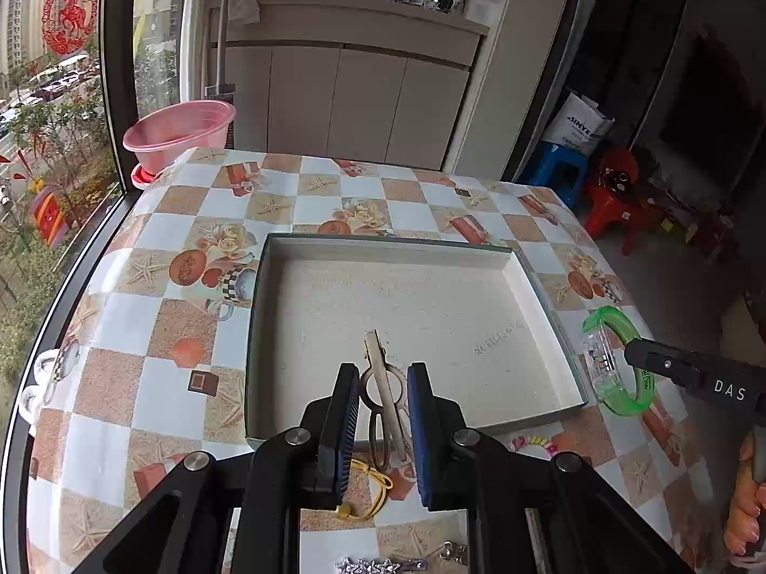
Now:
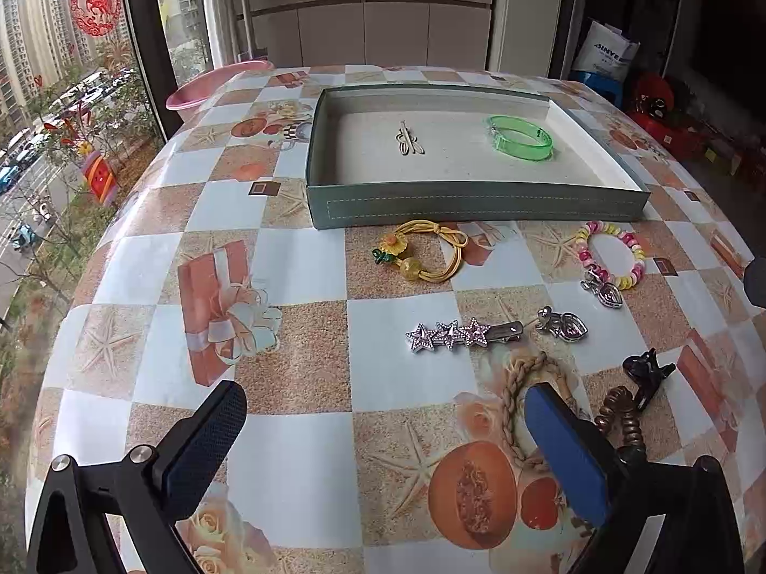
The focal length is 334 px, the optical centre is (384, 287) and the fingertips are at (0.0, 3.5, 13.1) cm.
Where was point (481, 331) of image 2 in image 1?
[393, 568]
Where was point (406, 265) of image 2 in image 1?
[336, 511]
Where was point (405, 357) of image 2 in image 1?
out of view
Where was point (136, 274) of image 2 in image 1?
[95, 466]
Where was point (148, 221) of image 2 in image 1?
[93, 398]
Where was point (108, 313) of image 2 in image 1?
[80, 504]
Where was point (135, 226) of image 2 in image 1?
[82, 401]
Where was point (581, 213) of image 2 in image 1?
[511, 430]
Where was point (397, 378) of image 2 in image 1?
out of view
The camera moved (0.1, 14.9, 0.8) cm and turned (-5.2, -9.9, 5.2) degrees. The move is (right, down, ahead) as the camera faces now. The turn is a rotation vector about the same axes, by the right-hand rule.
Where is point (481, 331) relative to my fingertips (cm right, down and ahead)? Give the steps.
Match in image 1: (393, 568)
Lens distortion: too large to triangulate
Depth by eye ~ 17.1 cm
Right of the camera ~ 5.2 cm
Down from the camera ~ 2.3 cm
From the fingertips = (right, down, depth) - fingertips = (5.2, 2.3, 17.1) - (0.0, 3.5, 13.1) = (5.2, -1.2, 4.0) cm
Between the fingers? no
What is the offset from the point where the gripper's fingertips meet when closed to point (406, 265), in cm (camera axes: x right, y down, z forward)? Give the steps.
Match in image 1: (336, 511)
Lens distortion: too large to triangulate
Depth by eye ~ 19.6 cm
Right of the camera = (x - centre x) * depth / focal length = (406 - 384) * 19.6 / 334 = 1.3 cm
Down from the camera = (y - centre y) * depth / focal length = (265 - 287) * 19.6 / 334 = -1.3 cm
From the fingertips = (right, down, depth) - fingertips = (1.3, -1.3, 19.6) - (0.0, 3.5, 13.1) = (1.3, -4.8, 6.5) cm
Between the fingers? no
